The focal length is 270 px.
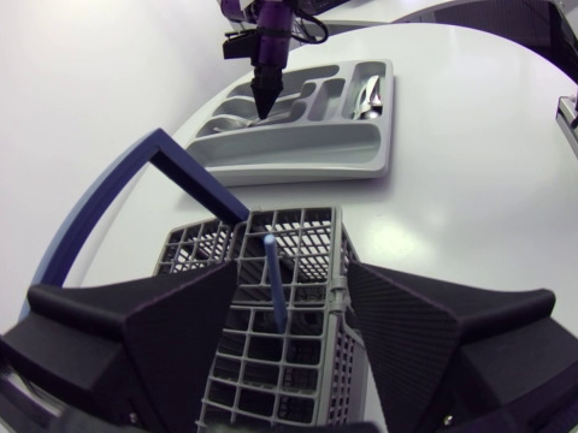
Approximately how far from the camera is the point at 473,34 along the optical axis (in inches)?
16.24

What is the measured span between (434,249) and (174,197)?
1.481 feet

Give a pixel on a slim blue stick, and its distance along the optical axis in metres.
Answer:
(276, 279), 0.104 metres

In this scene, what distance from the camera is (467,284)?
0.198 m

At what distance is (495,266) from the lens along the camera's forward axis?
0.192 metres

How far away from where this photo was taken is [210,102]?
2.445ft

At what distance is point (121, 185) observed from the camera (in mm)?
107

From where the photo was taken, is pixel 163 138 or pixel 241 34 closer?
pixel 163 138

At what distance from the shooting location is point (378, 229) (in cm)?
27.4

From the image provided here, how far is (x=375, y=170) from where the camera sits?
27.9 cm

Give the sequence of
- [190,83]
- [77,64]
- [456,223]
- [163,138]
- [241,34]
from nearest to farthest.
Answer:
[163,138] < [456,223] < [241,34] < [77,64] < [190,83]

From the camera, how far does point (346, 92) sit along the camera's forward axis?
1.261 ft

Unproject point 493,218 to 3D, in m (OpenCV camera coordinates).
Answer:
(0.203, 0.006, 0.217)

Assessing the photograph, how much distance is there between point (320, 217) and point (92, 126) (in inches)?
26.09

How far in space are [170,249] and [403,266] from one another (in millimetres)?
208

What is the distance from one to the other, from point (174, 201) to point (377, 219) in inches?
14.87

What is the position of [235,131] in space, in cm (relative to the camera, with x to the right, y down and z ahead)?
(-8.7, -13.7, 42.2)

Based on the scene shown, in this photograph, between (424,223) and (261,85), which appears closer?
(424,223)
